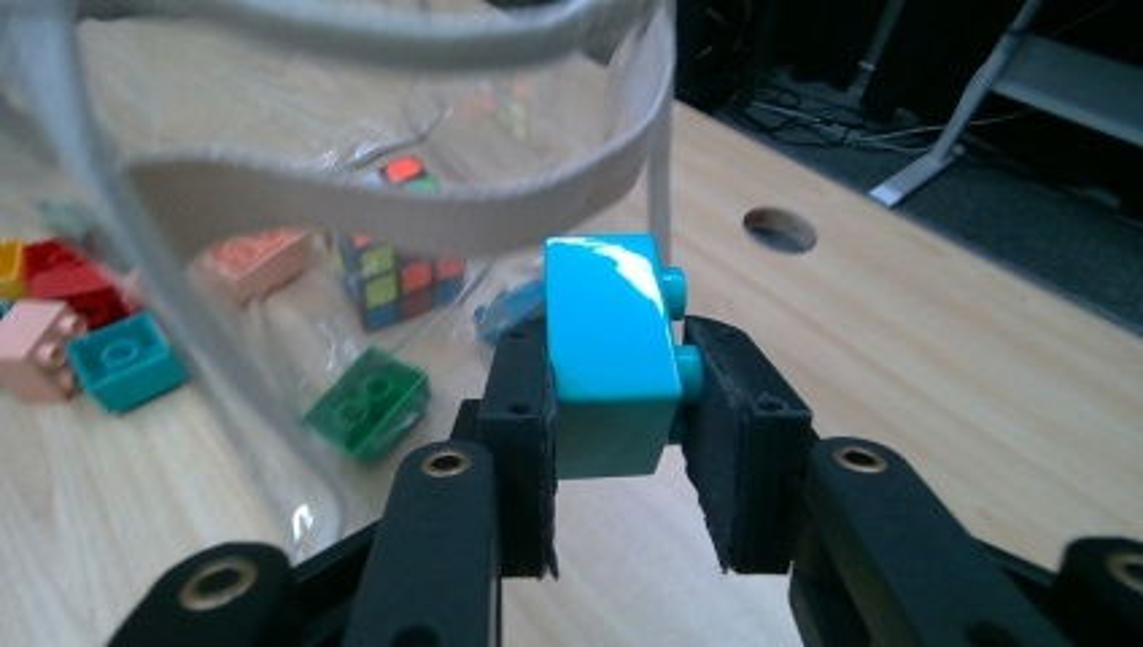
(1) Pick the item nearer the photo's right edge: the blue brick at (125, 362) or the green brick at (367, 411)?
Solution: the green brick
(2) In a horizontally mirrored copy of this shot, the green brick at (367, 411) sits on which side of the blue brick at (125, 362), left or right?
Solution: left
